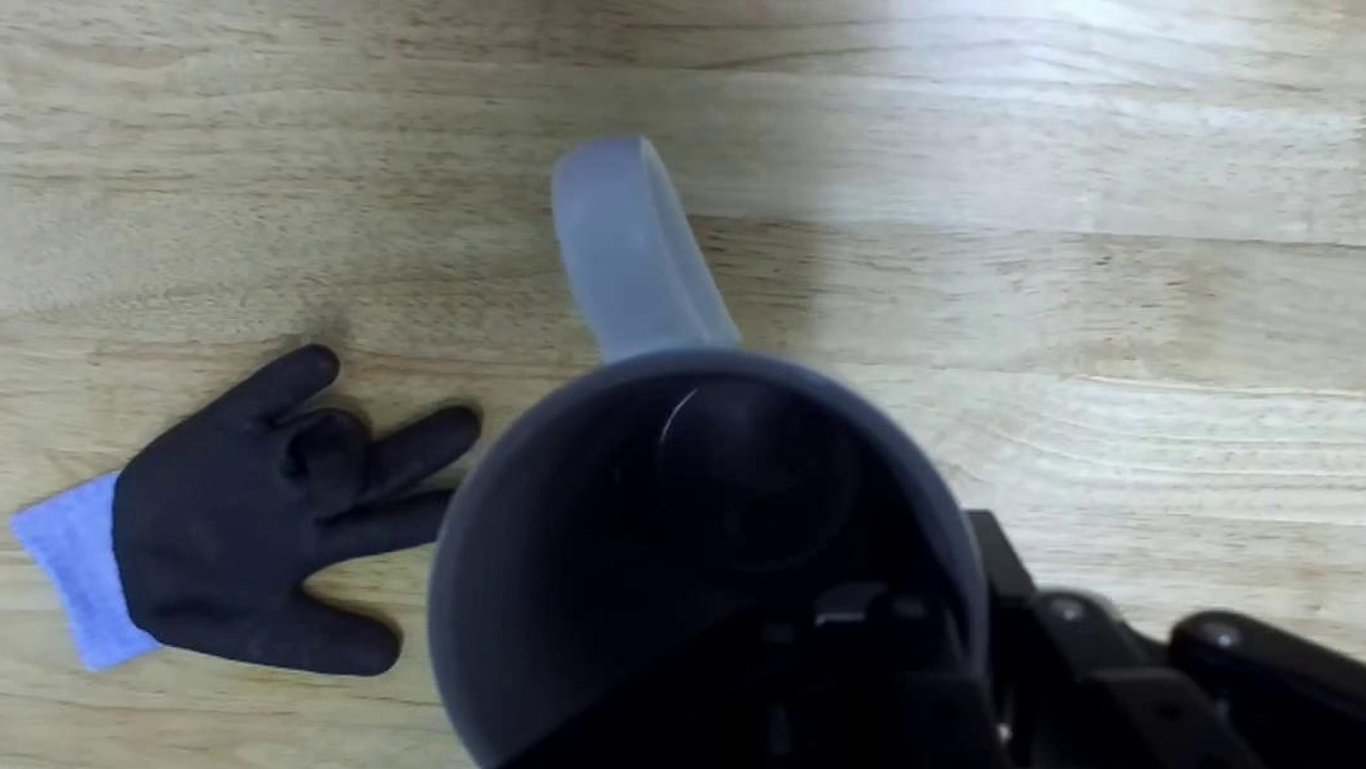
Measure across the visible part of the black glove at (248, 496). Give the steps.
Actual size ≈ 10.6 cm
Opposite edges: (135, 455), (396, 551)
Size in pixels = √((396 − 135)² + (551 − 455)²) = 278 px
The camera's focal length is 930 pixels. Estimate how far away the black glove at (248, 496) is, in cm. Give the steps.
Distance = focal length × actual size / size in pixels = 930 × 10.6 / 278 = 35.5 cm
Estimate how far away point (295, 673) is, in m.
0.39
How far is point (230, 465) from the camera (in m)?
0.35
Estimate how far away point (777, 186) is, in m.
0.34
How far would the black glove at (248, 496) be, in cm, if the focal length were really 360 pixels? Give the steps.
Distance = focal length × actual size / size in pixels = 360 × 10.6 / 278 = 13.7 cm
